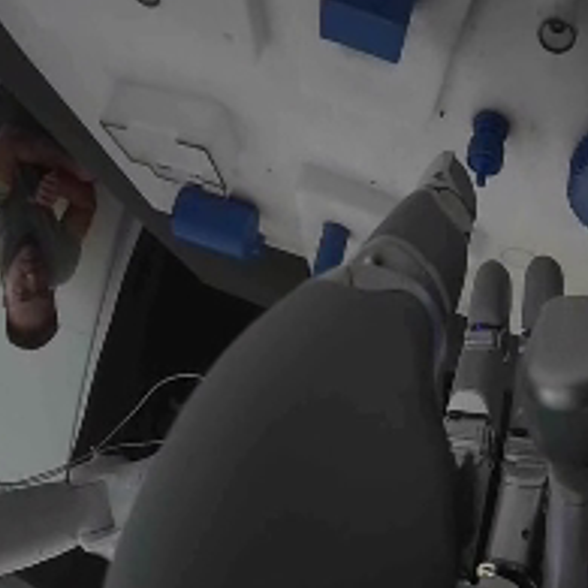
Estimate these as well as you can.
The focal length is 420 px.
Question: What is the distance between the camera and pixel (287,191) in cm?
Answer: I'd estimate 25.8cm.

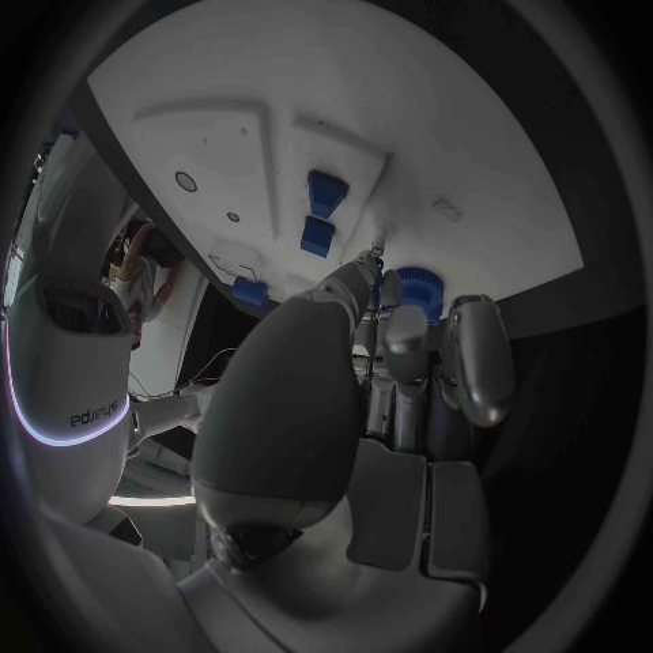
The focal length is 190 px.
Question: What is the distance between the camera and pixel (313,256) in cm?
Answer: I'd estimate 18.3cm.

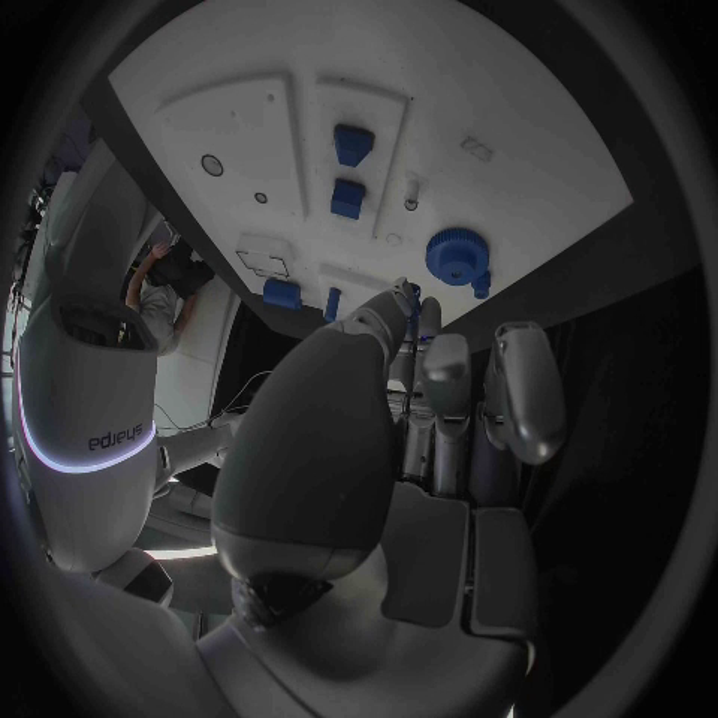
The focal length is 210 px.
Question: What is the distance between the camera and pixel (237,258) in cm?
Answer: I'd estimate 26.8cm.

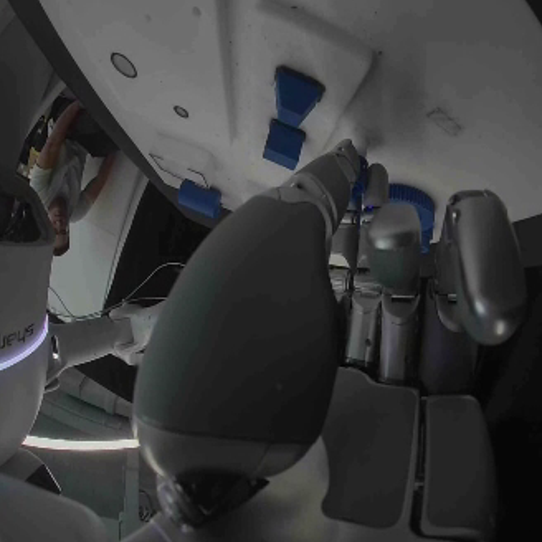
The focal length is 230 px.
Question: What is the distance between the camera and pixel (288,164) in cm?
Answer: I'd estimate 13.1cm.

